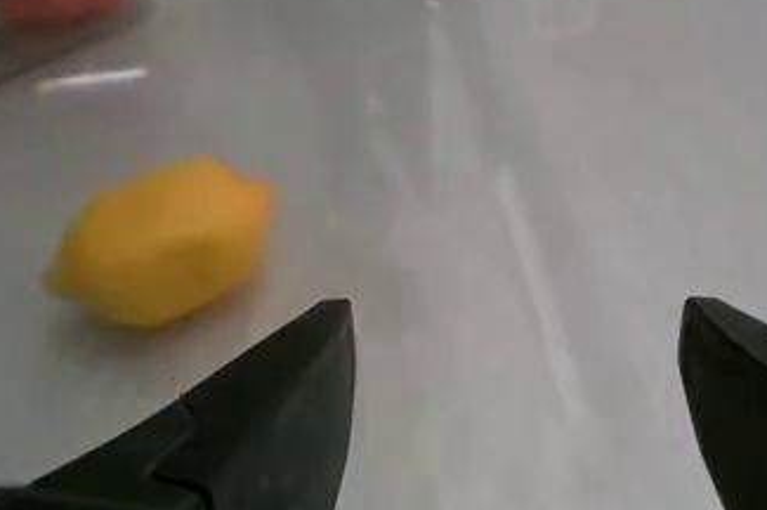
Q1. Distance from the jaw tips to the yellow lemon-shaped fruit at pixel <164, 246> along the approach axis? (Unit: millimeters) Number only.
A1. 127

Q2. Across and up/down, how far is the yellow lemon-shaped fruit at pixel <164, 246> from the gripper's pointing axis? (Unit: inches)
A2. 4.0 to the left, 1.6 down

